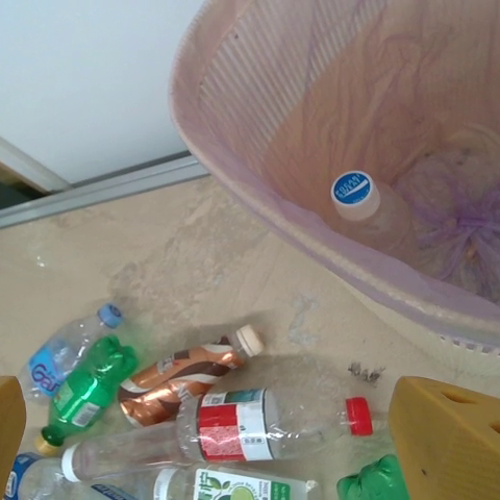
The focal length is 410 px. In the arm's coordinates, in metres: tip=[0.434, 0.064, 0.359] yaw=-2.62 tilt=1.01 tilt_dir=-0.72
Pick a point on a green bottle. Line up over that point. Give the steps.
Green bottle: at (84, 392)
Where the gripper would land: (376, 435)
Error right in the picture ~ -0.307 m
Error up in the picture ~ 0.048 m
Picture right, in the arm's axes = (cos(yaw), sin(yaw)) = (cos(-2.62), sin(-2.62)) = (-0.867, -0.498)
Picture up, in the arm's axes = (-sin(yaw), cos(yaw)) = (0.498, -0.867)
Move = error right * picture right + error up * picture up = -0.307 * (-0.867, -0.498) + 0.048 * (0.498, -0.867) = (0.290, 0.111) m
Goal = tip + move = (0.434, 0.064) + (0.290, 0.111) = (0.724, 0.175) m
Length of the move = sqrt(0.290**2 + 0.111**2) = 0.311 m
Lined up before moving (within 0.02 m)? 0.311 >= 0.02, so no
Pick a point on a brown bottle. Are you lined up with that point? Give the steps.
Brown bottle: at (174, 375)
Where the gripper would land: (376, 435)
Error right in the picture ~ -0.184 m
Error up in the picture ~ 0.059 m
Picture right, in the arm's axes = (cos(yaw), sin(yaw)) = (cos(-2.62), sin(-2.62)) = (-0.867, -0.498)
Picture up, in the arm's axes = (-sin(yaw), cos(yaw)) = (0.498, -0.867)
Move = error right * picture right + error up * picture up = -0.184 * (-0.867, -0.498) + 0.059 * (0.498, -0.867) = (0.189, 0.040) m
Goal = tip + move = (0.434, 0.064) + (0.189, 0.040) = (0.623, 0.104) m
Length of the move = sqrt(0.189**2 + 0.040**2) = 0.193 m
Lined up (within 0.02 m)? 0.193 >= 0.02, so no
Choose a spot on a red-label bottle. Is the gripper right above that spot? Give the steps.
Red-label bottle: at (257, 421)
Where the gripper would land: (376, 435)
Error right in the picture ~ -0.093 m
Error up in the picture ~ 0.012 m
Picture right, in the arm's axes = (cos(yaw), sin(yaw)) = (cos(-2.62), sin(-2.62)) = (-0.867, -0.498)
Picture up, in the arm's axes = (-sin(yaw), cos(yaw)) = (0.498, -0.867)
Move = error right * picture right + error up * picture up = -0.093 * (-0.867, -0.498) + 0.012 * (0.498, -0.867) = (0.087, 0.036) m
Goal = tip + move = (0.434, 0.064) + (0.087, 0.036) = (0.521, 0.100) m
Length of the move = sqrt(0.087**2 + 0.036**2) = 0.094 m
Lined up (within 0.02 m)? 0.094 >= 0.02, so no
